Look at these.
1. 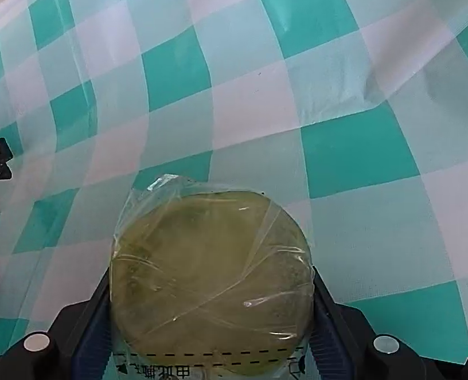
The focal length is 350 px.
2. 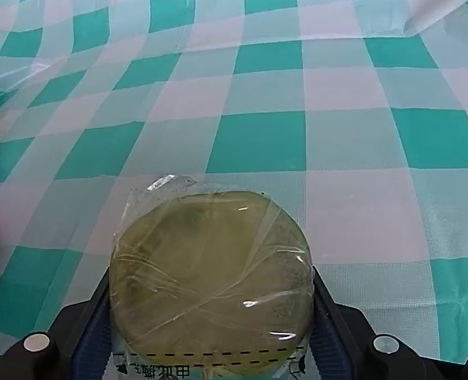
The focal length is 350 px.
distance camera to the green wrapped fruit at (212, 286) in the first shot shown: 10 cm
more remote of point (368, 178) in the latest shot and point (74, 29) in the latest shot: Point (74, 29) in the latest shot
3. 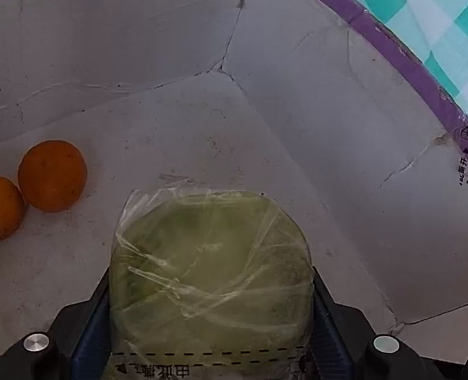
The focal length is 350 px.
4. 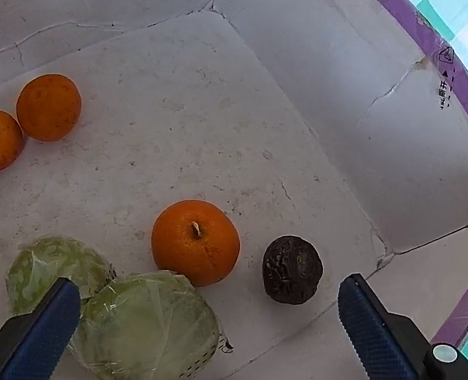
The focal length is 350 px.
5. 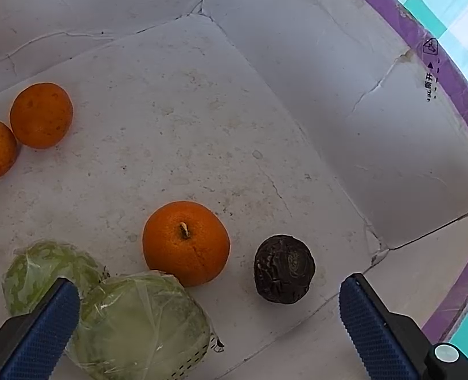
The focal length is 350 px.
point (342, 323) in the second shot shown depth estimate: 8 cm
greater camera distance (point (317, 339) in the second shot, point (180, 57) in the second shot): Point (180, 57) in the second shot
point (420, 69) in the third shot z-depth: 16 cm
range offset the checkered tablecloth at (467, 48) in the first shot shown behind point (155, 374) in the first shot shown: 5 cm
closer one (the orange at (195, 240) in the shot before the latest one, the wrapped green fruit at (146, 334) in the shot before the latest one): The wrapped green fruit
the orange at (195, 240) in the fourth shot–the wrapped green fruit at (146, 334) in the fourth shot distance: 5 cm
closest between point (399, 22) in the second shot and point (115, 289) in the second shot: Point (115, 289) in the second shot
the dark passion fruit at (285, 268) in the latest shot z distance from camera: 18 cm
